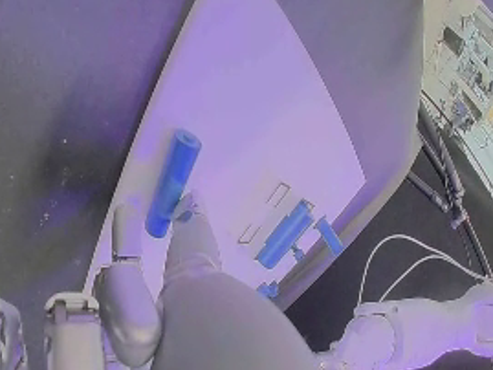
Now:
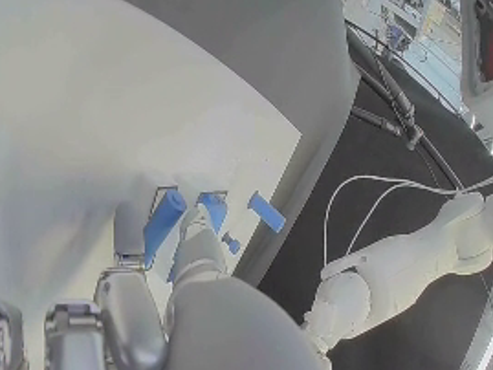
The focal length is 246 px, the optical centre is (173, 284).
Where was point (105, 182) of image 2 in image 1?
[253, 163]
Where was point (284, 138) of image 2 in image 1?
[354, 179]
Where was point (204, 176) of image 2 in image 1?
[300, 187]
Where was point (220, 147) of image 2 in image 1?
[316, 170]
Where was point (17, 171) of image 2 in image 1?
[219, 128]
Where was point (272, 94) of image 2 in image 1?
[357, 142]
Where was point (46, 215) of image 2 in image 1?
[217, 167]
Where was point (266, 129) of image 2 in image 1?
[346, 167]
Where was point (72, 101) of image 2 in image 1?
[262, 101]
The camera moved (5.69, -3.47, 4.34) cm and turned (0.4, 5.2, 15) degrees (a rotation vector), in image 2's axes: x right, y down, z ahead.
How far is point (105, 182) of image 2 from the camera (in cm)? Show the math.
Same point in image 1: (253, 163)
Lens distortion: too large to triangulate
Depth ~ 11.9 cm
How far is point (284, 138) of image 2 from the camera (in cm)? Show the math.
Same point in image 1: (354, 179)
Lens distortion: too large to triangulate
Depth ~ 26.0 cm
